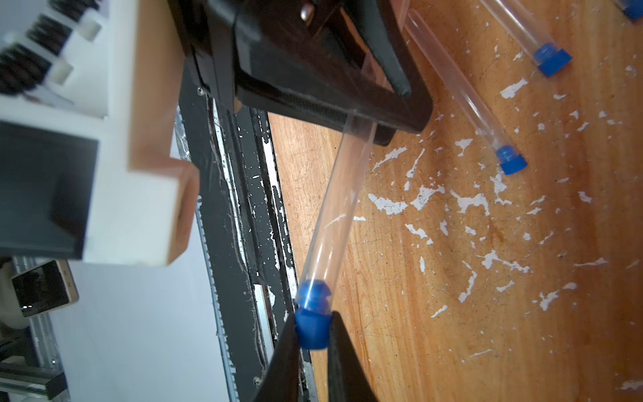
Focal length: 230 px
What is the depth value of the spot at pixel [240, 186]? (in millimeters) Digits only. 276
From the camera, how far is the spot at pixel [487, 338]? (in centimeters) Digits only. 21.8
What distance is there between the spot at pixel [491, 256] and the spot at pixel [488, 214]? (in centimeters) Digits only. 3.7
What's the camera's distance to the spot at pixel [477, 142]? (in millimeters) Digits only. 203
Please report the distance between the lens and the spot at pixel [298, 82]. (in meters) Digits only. 0.079
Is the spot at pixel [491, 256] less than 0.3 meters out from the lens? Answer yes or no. yes
